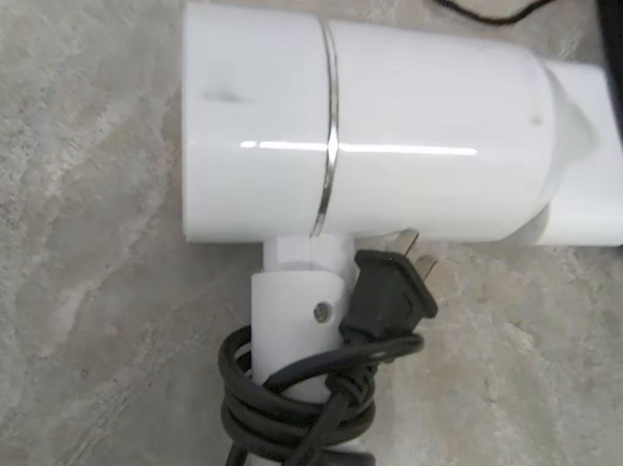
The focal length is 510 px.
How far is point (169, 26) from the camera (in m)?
0.198
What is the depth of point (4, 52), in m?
0.182
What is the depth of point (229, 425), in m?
0.140
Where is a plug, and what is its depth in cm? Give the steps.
Location: (392, 300)
Opposite edges: (351, 296), (436, 303)
Size in pixels = sqrt((436 - 351)^2 + (303 - 296)^2) = 85 px
Physical size ≈ 2.6 cm
Depth = focal length * physical size / size in pixels = 510 * 2.6 / 85 = 15.6 cm
